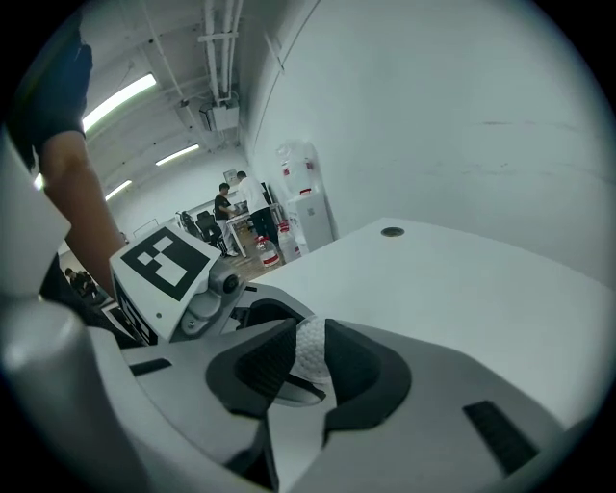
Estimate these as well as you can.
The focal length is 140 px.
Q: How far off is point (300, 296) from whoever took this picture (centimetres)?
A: 27.3 cm.
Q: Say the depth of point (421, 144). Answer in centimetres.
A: 42.3 cm.
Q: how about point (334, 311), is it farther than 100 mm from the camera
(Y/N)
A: Y.
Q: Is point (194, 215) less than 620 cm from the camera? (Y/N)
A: Y.
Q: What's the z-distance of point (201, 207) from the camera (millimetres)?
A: 4027 mm.
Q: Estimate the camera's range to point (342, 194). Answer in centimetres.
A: 102.9 cm.
